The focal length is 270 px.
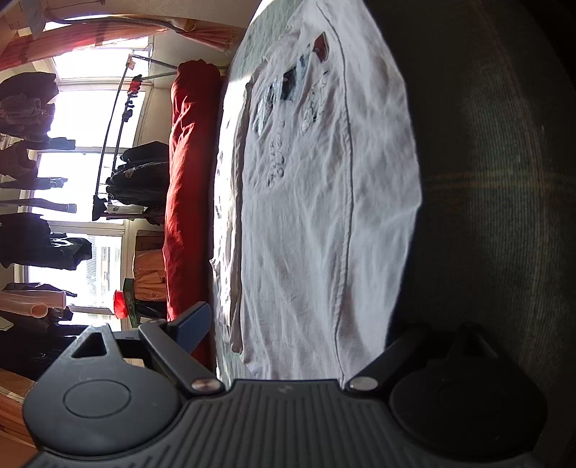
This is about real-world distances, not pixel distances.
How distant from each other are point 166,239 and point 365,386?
876 mm

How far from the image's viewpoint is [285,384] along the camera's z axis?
6.1 centimetres

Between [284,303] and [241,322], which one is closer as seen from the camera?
[284,303]

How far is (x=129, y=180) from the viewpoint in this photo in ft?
4.78

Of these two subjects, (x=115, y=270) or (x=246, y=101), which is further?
(x=115, y=270)

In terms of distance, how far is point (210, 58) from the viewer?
1.90 metres

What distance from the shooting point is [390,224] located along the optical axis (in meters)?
0.12

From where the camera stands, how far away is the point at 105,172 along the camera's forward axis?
1588 millimetres

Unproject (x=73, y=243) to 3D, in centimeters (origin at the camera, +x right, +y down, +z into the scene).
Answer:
(-167.2, -0.1, 164.3)

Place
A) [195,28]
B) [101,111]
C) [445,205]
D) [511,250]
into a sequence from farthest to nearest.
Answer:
[101,111] → [195,28] → [445,205] → [511,250]

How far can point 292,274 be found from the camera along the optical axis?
0.23 meters

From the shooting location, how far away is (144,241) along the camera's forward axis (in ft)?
5.86

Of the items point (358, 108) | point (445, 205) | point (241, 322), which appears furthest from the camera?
point (241, 322)

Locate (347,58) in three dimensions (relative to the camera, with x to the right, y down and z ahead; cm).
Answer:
(4.5, -13.4, 15.7)

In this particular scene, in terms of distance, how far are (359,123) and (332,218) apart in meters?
0.06

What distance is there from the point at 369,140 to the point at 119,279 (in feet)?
8.67

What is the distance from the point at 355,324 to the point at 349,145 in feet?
0.34

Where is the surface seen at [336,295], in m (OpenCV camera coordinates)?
(0.031, 0.031, 0.157)

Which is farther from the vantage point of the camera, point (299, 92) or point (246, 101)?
point (246, 101)

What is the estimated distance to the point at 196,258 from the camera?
2.459 feet

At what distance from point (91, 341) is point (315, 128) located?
19.8 cm

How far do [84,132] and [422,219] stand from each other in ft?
10.20

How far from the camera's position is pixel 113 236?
7.260 ft
